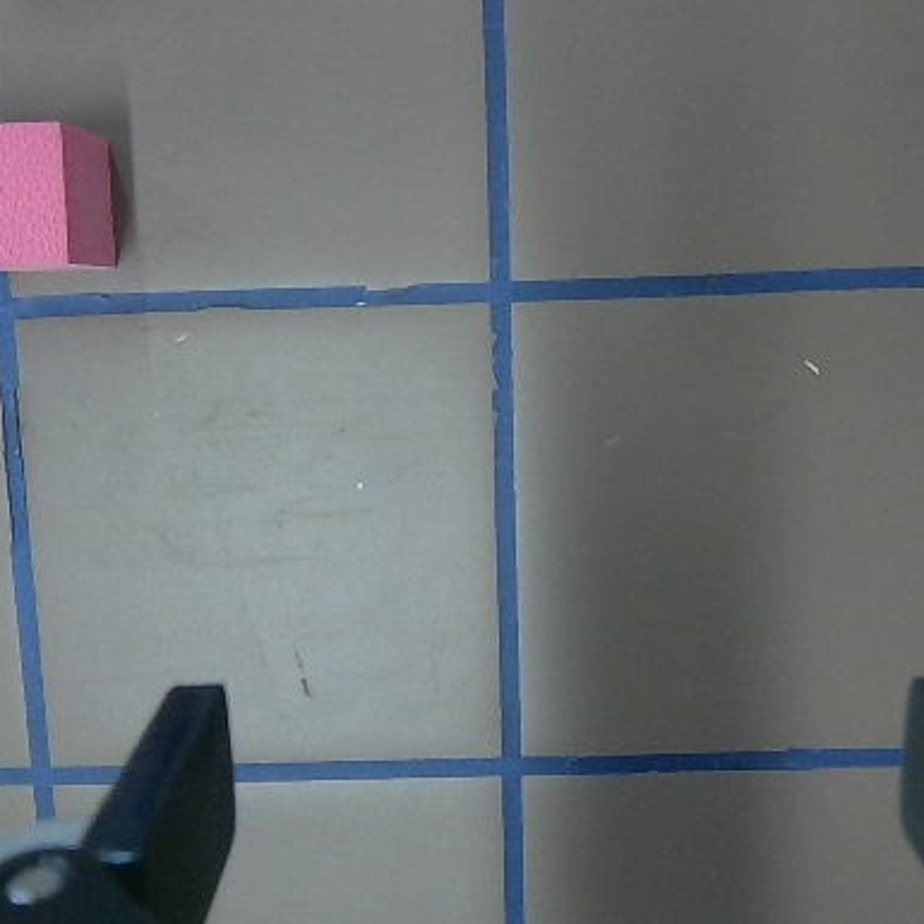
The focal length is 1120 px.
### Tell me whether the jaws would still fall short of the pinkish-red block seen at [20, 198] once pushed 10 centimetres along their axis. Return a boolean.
true

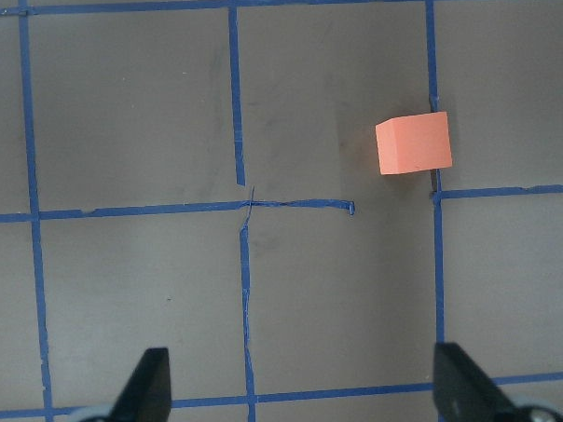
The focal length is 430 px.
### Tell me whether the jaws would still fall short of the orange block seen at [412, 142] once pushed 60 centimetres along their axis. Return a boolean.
false

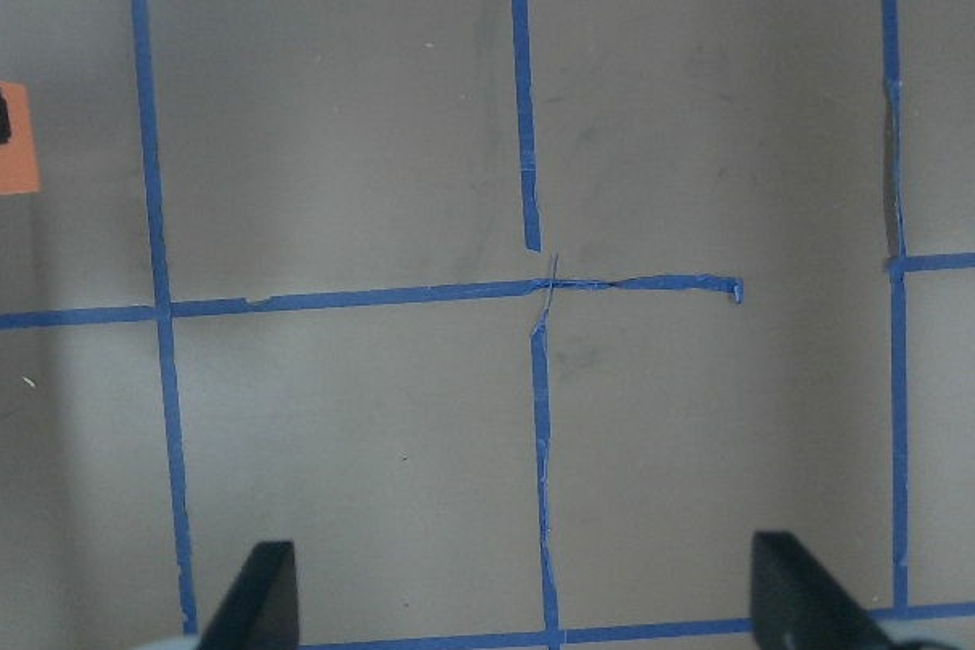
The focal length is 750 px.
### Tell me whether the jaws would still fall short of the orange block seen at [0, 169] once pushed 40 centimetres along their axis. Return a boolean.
false

